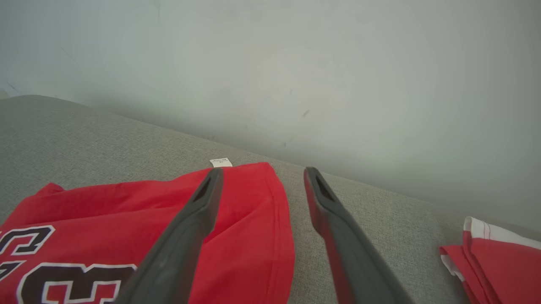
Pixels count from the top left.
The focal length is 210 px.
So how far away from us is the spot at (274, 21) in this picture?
around 24 centimetres
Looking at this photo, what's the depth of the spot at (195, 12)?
around 25 centimetres
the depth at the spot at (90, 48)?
around 31 centimetres
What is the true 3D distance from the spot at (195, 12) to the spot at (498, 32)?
around 33 centimetres
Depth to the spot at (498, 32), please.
around 20 centimetres
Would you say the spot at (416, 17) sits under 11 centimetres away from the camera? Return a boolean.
false
